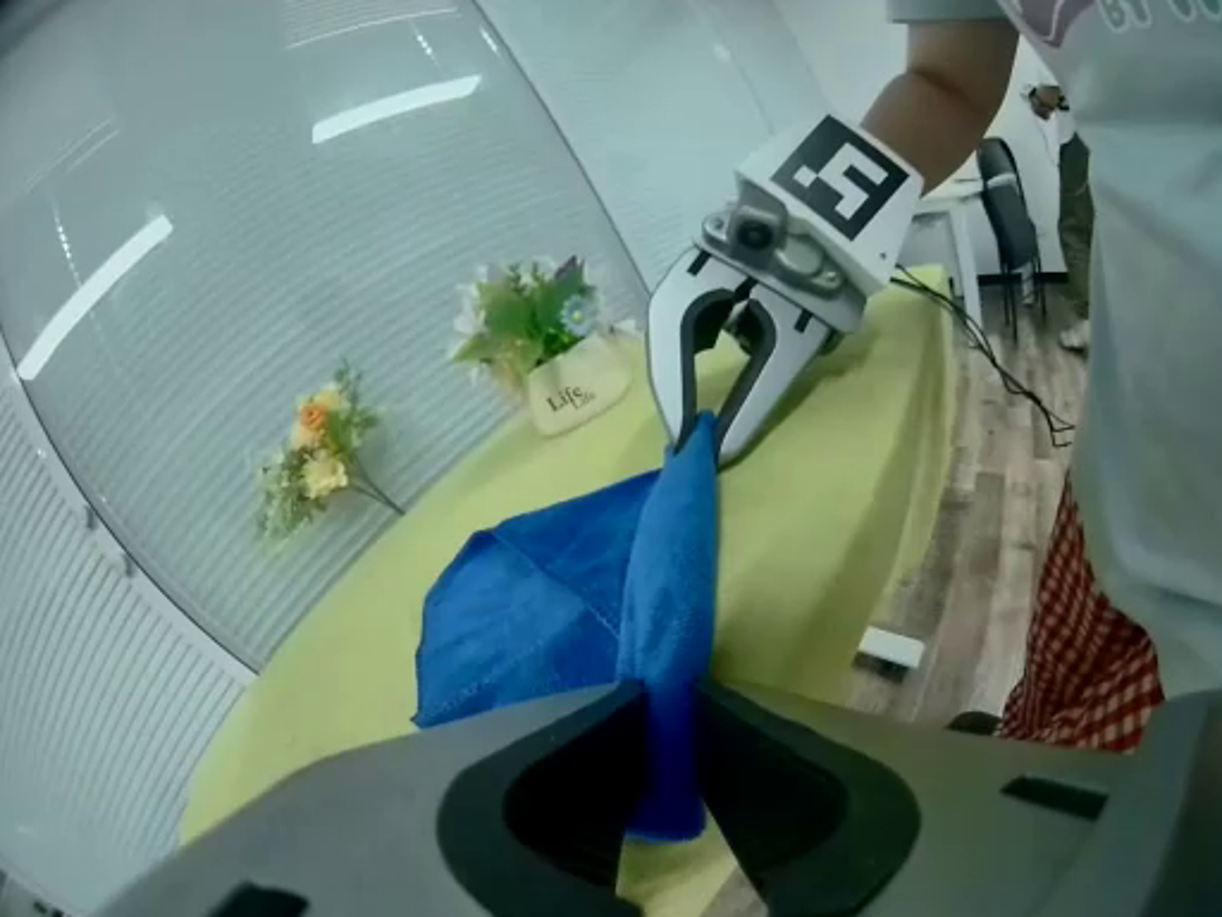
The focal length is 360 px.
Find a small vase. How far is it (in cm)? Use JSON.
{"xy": [574, 388], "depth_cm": 37.0}
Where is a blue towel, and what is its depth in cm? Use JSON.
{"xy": [583, 593], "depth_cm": 15.2}
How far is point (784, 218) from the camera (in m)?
0.14
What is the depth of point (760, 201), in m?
0.14
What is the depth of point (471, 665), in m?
0.14
